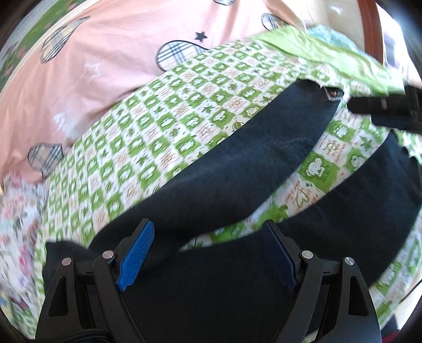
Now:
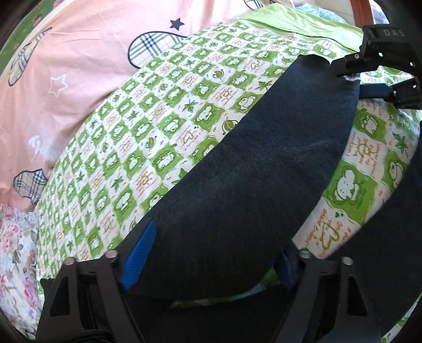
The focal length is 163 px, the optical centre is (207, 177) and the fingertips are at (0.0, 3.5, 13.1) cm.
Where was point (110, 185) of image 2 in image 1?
[135, 162]
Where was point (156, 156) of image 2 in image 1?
[179, 142]
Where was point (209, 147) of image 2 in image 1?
[221, 139]
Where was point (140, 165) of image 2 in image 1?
[164, 148]
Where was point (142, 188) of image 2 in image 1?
[166, 164]
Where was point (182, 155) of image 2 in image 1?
[200, 143]
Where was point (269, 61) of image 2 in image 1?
[273, 81]
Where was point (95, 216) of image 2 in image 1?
[118, 185]
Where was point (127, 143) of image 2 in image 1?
[153, 131]
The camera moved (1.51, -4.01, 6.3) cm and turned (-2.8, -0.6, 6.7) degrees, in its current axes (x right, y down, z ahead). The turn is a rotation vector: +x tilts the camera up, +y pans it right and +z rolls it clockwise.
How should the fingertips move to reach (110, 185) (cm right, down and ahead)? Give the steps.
Same point in image 1: (135, 162)
Lens distortion: too large to triangulate
Depth by eye ≈ 22.1 cm
Right of the camera ≈ -15.1 cm
Down from the camera ≈ 1.3 cm
From the fingertips = (right, down, depth) − fingertips = (-15.1, 1.3, 22.1) − (0.0, 3.5, 13.1) = (-15.1, -2.2, 9.0) cm
Would the fingertips close on that exact spot? no
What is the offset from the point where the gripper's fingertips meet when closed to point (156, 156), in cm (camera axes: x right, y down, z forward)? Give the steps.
Same point in image 1: (179, 142)
Lens distortion: small
With the camera's turn undone = (179, 142) rotated by (2.8, 0.6, -6.7) degrees = (176, 137)
Disparity in x = 176 − 156 = 20 px
Pixels from centre = 176 − 207 = -31 px
Depth = (focal length × move right − pixels from centre × move ahead) / disparity = (163 × 1.51 − (-31) × 6.3) / 20 = (246.13 − (-195.3)) / 20 = 441.43 / 20 = 22.1 cm
Right of the camera ≈ -7.2 cm
Down from the camera ≈ -3.0 cm
From the fingertips = (right, down, depth) − fingertips = (-7.2, -3.0, 22.1) − (0.0, 3.5, 13.1) = (-7.2, -6.5, 9.0) cm
Would the fingertips close on that exact spot? no
